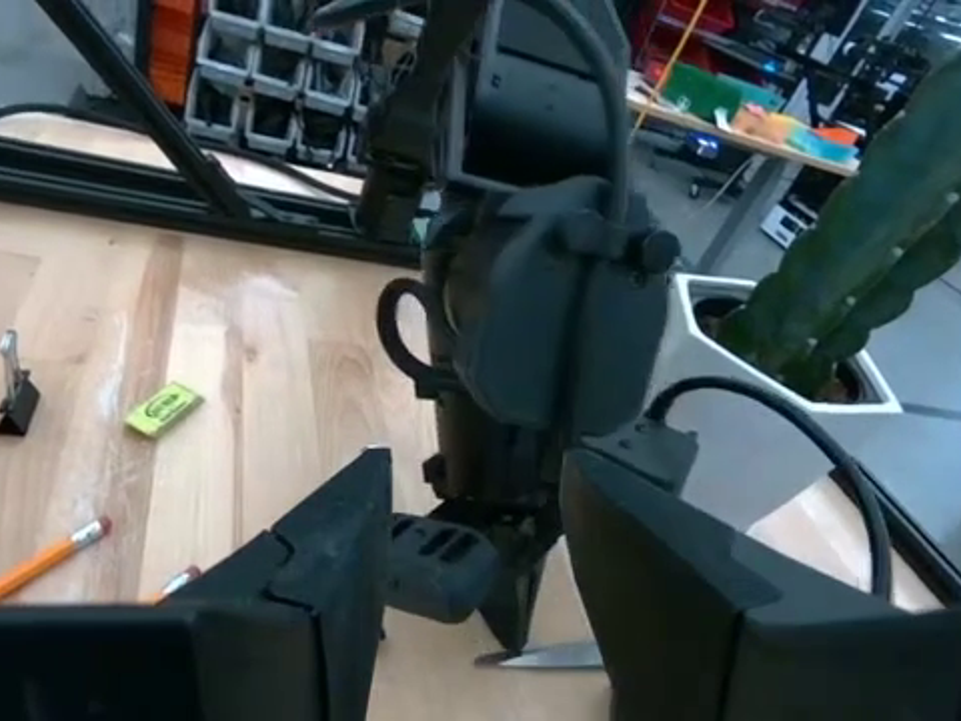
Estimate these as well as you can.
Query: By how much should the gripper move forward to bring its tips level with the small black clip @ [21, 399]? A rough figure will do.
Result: 22 cm
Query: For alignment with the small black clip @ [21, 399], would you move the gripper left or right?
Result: left
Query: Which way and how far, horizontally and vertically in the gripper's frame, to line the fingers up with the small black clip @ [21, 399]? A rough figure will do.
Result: left 22 cm, then down 8 cm
